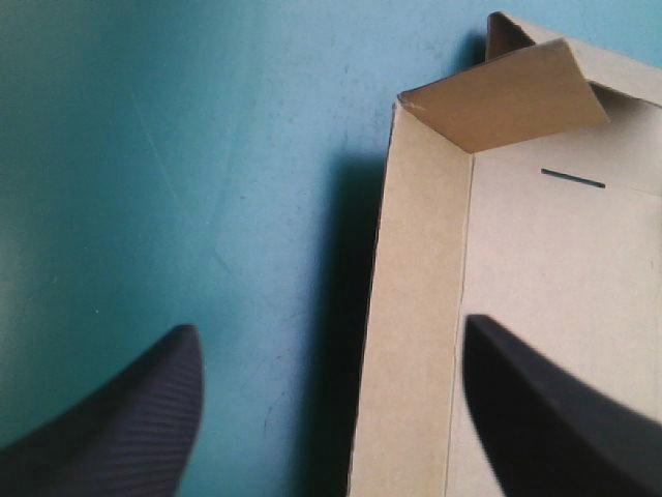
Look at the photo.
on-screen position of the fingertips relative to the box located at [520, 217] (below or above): below
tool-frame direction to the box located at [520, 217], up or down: down
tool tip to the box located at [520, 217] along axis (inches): 9.6
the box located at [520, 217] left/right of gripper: right
